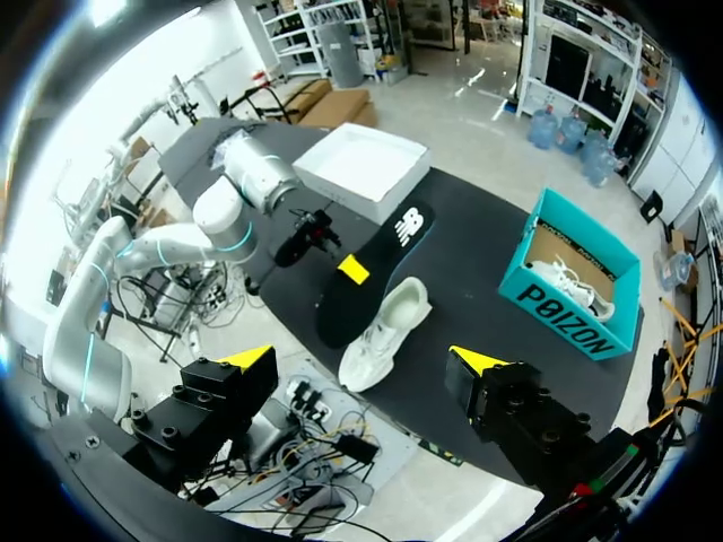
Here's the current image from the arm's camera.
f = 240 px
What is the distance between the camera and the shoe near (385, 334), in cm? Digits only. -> 43.1
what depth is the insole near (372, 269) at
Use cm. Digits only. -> 34.2
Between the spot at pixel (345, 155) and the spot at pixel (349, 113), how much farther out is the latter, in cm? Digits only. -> 92.8
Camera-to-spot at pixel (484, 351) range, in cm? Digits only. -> 49.7
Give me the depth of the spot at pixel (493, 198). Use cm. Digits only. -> 67.1
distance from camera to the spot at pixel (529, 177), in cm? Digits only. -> 159.1
